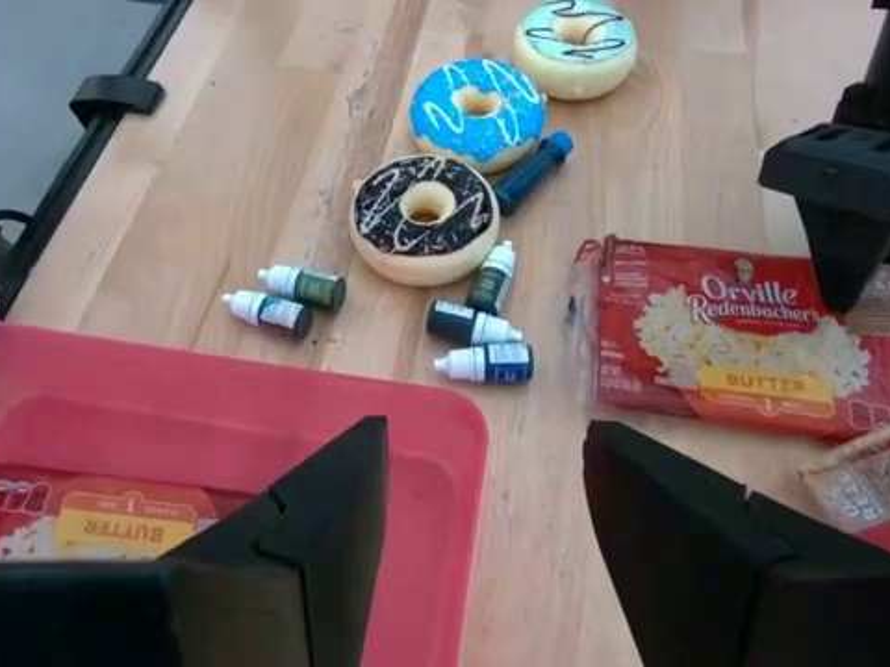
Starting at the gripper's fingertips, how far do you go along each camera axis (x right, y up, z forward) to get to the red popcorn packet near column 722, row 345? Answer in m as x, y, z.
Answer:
0.136, 0.014, 0.185
